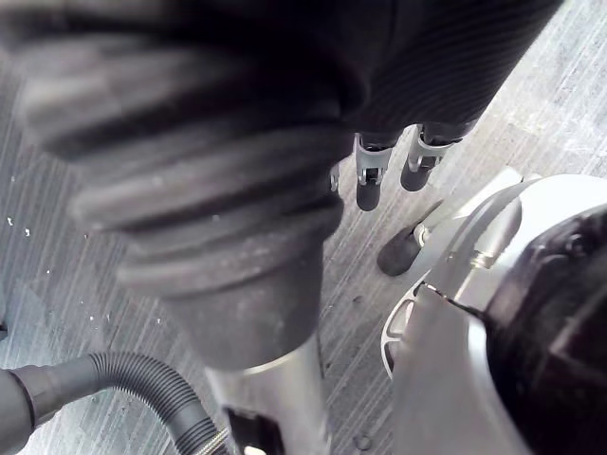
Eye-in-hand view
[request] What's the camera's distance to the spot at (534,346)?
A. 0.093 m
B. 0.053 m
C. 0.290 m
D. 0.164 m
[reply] A.
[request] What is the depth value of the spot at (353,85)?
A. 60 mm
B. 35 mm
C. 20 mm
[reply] A.
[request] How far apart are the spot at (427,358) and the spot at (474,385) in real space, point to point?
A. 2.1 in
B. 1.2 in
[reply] B.
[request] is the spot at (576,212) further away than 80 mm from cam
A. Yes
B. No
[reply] A.
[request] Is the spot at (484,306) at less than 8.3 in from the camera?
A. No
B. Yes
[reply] B.
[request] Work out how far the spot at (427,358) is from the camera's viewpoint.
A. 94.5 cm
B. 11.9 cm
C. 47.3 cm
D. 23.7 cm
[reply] B.
